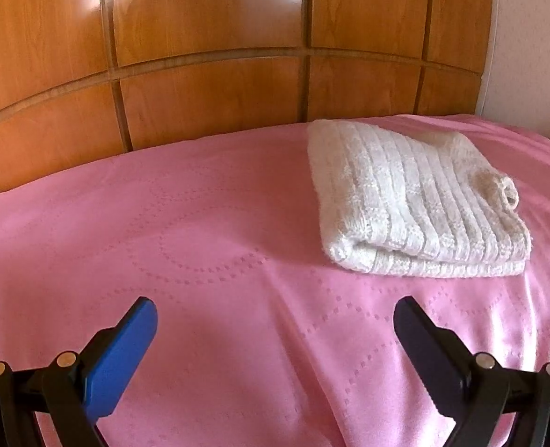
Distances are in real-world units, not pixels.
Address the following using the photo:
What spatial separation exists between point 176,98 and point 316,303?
17.71 inches

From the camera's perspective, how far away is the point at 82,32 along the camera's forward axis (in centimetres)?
32.6

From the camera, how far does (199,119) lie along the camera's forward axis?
526mm

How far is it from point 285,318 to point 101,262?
19.1 cm

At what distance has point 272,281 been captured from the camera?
0.234 metres

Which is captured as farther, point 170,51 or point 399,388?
point 170,51

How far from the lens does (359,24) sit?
0.521 metres

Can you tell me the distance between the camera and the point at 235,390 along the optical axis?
167mm

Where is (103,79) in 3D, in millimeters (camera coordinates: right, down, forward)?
(-303, -252, 399)

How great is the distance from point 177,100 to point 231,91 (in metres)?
0.108

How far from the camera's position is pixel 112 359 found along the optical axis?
7.1 cm

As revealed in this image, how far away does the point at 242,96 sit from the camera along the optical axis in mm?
533

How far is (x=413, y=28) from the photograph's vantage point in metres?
0.573

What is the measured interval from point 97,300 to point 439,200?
1.060 ft

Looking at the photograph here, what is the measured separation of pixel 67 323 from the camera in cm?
19.6

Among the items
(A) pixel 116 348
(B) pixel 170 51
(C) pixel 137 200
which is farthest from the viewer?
(B) pixel 170 51

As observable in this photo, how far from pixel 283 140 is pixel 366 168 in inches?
11.10

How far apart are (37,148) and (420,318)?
623 mm

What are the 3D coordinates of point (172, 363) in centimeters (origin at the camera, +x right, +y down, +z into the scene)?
(-7.3, 10.0, 18.0)

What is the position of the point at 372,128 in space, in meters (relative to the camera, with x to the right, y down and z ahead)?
(0.110, -0.107, 0.302)

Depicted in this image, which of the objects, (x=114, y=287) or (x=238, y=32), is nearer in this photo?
(x=114, y=287)

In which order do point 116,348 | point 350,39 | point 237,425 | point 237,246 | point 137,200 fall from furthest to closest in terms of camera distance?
point 350,39 → point 137,200 → point 237,246 → point 237,425 → point 116,348
